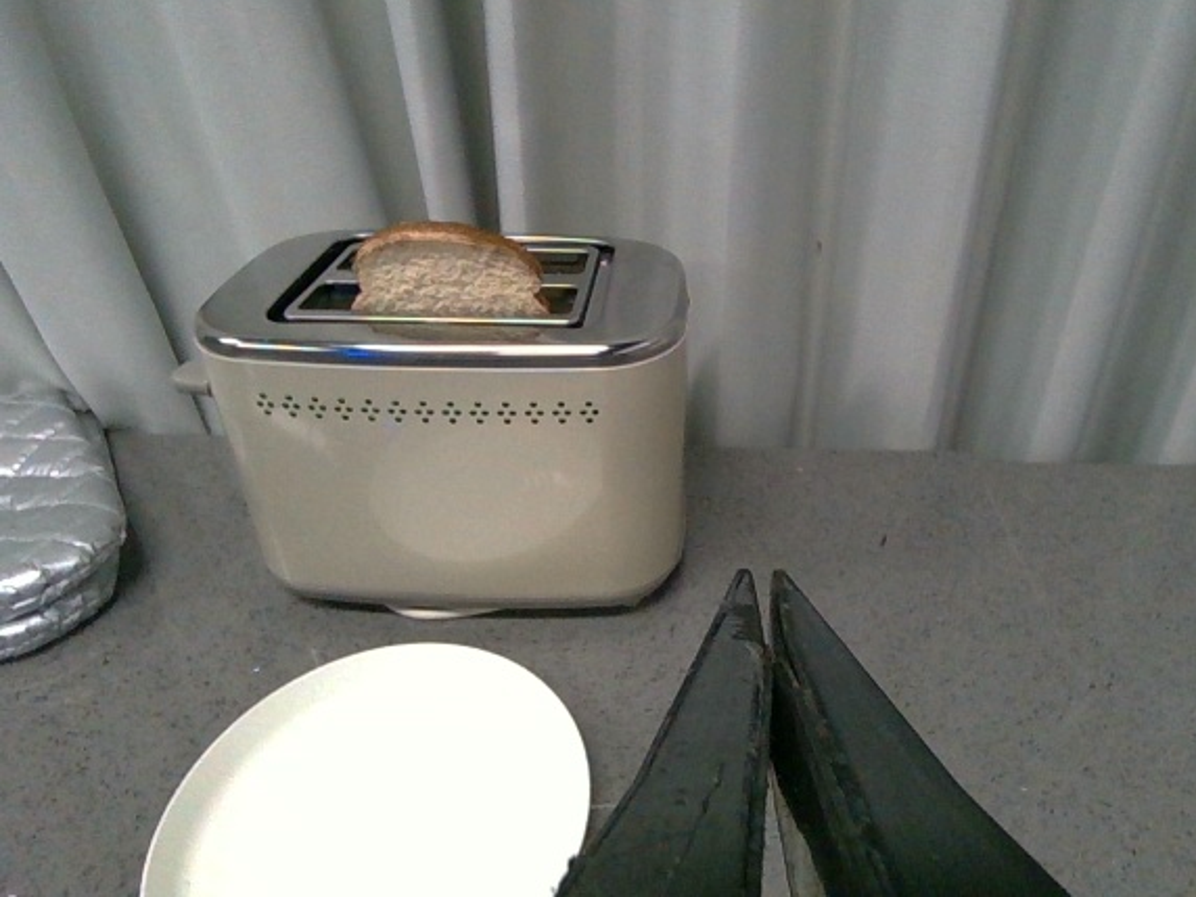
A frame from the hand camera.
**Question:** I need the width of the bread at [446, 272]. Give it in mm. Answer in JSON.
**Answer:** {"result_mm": 47}

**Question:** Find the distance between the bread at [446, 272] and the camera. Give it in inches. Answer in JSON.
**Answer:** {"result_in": 16.0}

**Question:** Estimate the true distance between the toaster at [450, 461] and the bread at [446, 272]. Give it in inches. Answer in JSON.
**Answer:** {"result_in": 3.7}

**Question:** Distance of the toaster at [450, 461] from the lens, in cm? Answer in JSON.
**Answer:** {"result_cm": 42.0}

